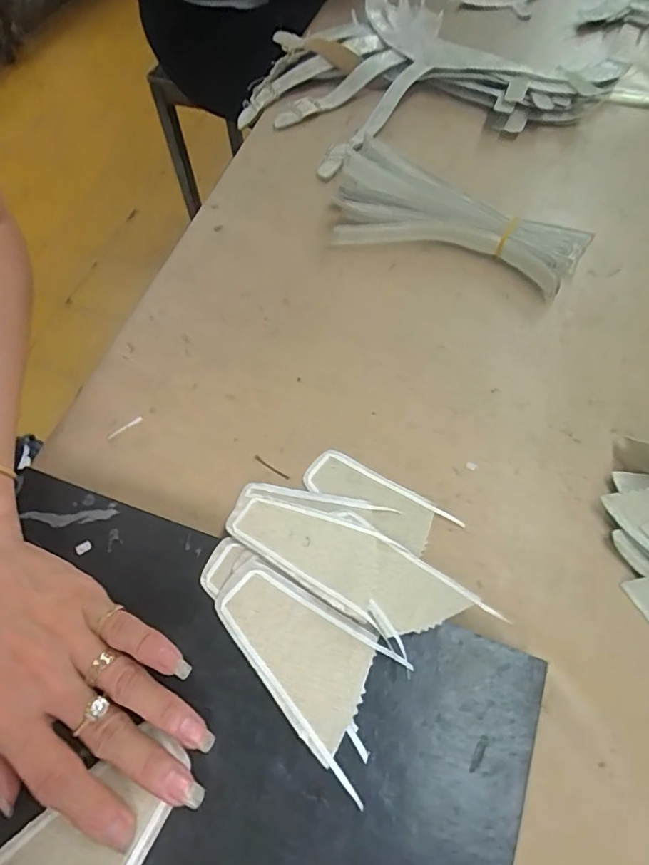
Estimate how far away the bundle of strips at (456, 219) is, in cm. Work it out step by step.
Edge pixels: (338, 184), (587, 248)
Physical span ≈ 21.0 cm
Span in the image = √((587 - 338)² + (248 - 184)²) = 257 px
Focal length ≈ 490 px
Depth = focal length · physical span / span in the image = 490 · 21.0 / 257 = 40.0 cm
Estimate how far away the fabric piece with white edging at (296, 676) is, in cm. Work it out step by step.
Edge pixels: (251, 558), (360, 809)
Physical span ≈ 13.5 cm
Span in the image = √((360 - 251)² + (809 - 558)²) = 274 px
Depth = focal length · physical span / span in the image = 490 · 13.5 / 274 = 24.1 cm
